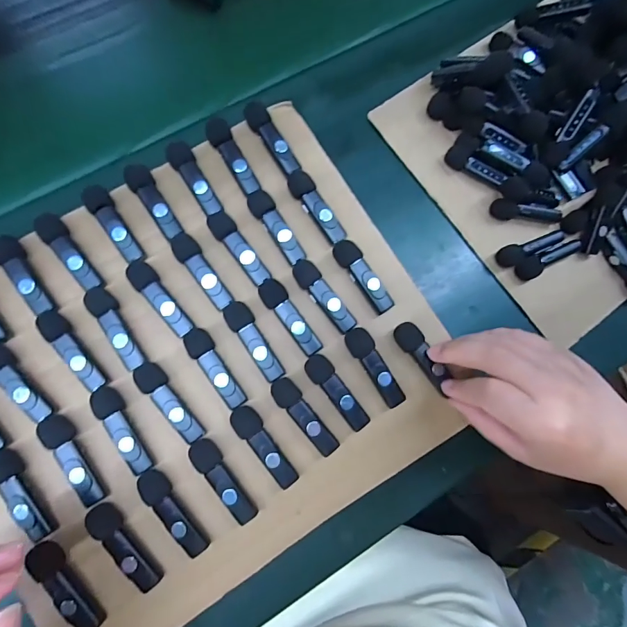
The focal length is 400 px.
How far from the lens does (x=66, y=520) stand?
0.276m

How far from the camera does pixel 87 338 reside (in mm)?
296

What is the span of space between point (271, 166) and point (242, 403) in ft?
0.629

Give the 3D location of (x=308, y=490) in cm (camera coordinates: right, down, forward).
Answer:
(-0.3, 13.1, 29.5)

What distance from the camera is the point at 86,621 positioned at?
0.842 ft

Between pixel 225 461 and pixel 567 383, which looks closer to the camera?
pixel 567 383

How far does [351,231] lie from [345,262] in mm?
31

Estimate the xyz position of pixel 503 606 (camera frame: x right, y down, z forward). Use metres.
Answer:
(0.174, 0.267, 0.364)

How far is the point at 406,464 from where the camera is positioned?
1.025 feet

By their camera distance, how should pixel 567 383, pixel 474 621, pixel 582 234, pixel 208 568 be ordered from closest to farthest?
pixel 567 383
pixel 208 568
pixel 474 621
pixel 582 234

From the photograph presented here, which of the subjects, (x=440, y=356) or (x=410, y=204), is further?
(x=410, y=204)

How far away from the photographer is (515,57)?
0.395m

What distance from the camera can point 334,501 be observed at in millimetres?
302

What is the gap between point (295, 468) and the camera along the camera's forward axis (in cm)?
29.2

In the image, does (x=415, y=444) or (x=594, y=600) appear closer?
(x=415, y=444)

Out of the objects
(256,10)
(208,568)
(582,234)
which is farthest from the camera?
(256,10)

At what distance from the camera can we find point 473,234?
38.3 cm

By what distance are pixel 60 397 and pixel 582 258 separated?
0.463m

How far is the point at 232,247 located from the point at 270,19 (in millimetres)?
300

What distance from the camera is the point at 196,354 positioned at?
0.288m

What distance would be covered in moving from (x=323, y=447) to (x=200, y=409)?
95mm

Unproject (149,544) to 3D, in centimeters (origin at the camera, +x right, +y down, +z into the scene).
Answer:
(-11.5, 16.1, 27.9)

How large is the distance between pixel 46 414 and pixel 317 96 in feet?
1.180
